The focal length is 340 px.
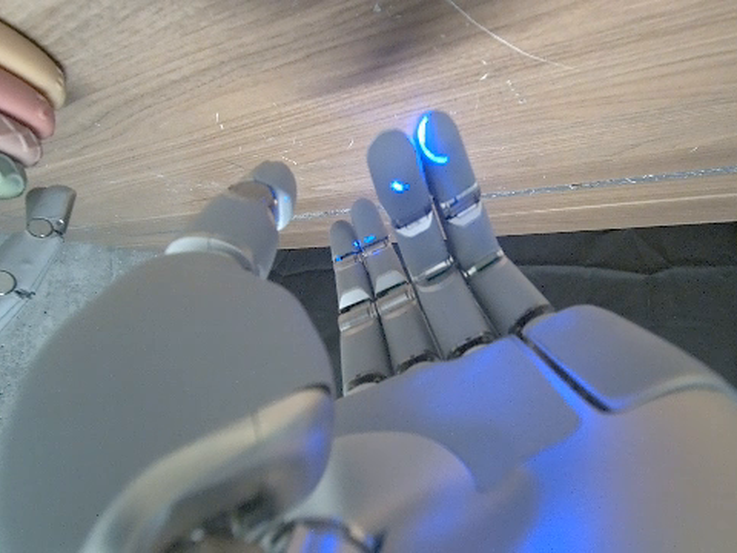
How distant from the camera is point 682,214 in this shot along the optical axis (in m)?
0.432

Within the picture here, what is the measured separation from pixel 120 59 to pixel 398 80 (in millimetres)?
150

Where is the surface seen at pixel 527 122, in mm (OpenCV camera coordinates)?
(113, -100, 233)

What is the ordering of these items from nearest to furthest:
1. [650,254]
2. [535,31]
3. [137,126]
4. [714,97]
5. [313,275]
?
[535,31] → [714,97] → [137,126] → [650,254] → [313,275]

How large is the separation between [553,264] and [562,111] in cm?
42.6

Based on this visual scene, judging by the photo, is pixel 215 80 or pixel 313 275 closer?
pixel 215 80

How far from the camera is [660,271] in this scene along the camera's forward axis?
19.76 inches

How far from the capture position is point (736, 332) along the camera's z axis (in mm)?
447

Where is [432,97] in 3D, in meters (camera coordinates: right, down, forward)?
(0.041, -0.103, 0.215)

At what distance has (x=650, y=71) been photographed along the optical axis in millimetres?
173

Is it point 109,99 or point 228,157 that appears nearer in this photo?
point 109,99

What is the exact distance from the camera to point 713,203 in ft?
1.247

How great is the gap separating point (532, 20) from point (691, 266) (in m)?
0.556

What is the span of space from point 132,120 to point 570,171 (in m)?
0.365

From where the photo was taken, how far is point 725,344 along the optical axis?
1.481 feet

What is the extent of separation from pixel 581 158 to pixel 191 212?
51.7 cm

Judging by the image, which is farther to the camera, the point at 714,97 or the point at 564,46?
the point at 714,97

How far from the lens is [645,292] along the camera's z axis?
0.508 m

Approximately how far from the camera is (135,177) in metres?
0.401

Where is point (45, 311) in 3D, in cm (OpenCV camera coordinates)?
(-70.7, 7.2, 85.3)

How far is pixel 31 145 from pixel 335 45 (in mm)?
168

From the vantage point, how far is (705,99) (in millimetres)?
192

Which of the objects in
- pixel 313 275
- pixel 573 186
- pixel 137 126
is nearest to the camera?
pixel 137 126
